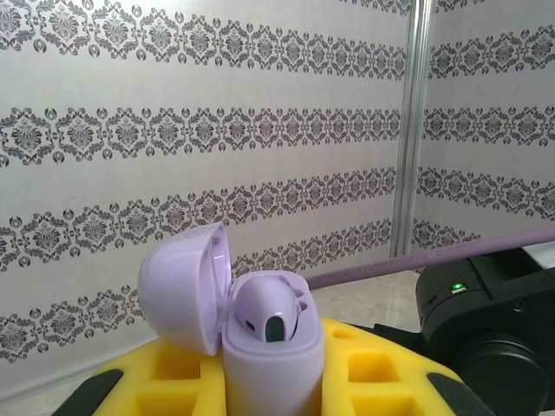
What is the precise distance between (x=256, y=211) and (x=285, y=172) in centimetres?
9.7

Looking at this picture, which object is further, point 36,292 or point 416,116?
point 416,116

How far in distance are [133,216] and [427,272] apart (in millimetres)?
435

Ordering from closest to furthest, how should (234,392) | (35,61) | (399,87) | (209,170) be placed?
(234,392) → (35,61) → (209,170) → (399,87)

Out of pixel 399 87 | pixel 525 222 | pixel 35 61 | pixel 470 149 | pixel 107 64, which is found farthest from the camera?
pixel 399 87

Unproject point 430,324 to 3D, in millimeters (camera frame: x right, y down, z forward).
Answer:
(79, 56, 168)

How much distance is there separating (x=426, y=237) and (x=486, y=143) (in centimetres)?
25.9

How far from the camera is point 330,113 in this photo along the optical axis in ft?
2.274

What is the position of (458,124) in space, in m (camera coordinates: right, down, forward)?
(0.405, -0.188, 0.734)

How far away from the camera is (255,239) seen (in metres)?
0.655

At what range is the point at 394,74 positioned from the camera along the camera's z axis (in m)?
0.771

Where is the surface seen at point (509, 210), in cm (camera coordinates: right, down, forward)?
(47.8, -0.1, 67.8)

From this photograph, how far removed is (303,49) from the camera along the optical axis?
624mm

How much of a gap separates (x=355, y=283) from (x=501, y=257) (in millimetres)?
591

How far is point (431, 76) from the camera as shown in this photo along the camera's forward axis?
0.766 m

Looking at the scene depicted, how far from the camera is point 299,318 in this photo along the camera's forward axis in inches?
2.72

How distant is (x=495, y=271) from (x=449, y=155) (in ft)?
2.216

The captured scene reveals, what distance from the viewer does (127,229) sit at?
0.517 metres

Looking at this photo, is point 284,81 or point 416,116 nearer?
point 284,81

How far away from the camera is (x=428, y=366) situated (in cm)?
6.4

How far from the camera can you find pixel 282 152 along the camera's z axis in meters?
0.648

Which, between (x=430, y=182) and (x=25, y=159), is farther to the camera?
(x=430, y=182)

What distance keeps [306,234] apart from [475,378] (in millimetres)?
582
